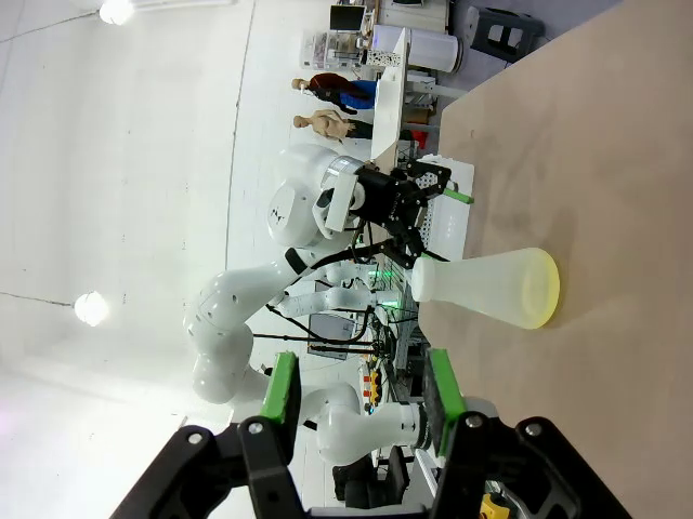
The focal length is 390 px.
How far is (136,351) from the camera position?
4.390 meters

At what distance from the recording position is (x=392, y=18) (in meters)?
3.300

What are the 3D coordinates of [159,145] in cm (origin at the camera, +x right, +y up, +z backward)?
(-216.9, 139.8, -399.9)

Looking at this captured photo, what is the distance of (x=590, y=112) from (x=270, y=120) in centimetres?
421.5

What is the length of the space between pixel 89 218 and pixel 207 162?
5.491 feet

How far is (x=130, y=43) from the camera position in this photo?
3.632 metres

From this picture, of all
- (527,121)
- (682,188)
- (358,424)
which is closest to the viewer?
(682,188)

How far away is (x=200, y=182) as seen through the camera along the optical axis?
4173 mm

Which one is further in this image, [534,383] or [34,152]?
[34,152]

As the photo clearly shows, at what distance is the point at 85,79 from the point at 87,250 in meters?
2.133

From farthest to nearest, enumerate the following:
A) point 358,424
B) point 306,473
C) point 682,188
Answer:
1. point 306,473
2. point 358,424
3. point 682,188

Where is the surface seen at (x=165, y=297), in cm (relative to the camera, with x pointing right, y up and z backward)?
(-223.6, -37.6, -441.8)

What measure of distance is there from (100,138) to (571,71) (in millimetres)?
4901

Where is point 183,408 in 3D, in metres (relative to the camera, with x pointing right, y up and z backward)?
(-1.727, -1.477, -3.674)

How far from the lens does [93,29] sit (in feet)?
11.354

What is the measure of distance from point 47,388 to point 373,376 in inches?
148.16

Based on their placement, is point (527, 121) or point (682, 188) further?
point (527, 121)

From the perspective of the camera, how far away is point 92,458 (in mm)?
2690

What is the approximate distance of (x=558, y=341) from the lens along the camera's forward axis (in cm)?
41.3

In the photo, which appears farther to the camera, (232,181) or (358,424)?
(232,181)

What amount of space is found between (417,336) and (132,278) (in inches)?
147.89

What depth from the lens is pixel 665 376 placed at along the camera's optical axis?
9.33 inches

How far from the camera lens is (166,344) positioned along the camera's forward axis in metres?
4.533
